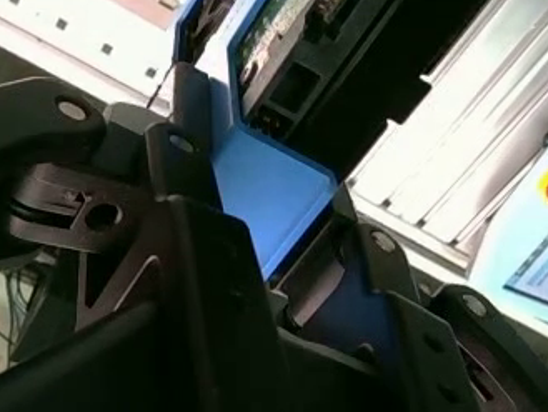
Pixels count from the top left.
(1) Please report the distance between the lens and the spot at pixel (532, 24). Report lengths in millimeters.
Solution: Around 523 millimeters.
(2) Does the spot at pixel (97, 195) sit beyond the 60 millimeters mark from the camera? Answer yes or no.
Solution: yes
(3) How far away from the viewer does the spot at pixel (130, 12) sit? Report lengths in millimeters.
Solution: I'd say 486 millimeters.
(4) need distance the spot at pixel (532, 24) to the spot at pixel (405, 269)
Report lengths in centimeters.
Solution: approx 45.5 centimeters
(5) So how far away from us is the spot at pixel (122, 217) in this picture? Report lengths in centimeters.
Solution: Around 10.8 centimeters.
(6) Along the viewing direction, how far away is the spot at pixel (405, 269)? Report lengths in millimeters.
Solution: I'd estimate 129 millimeters.
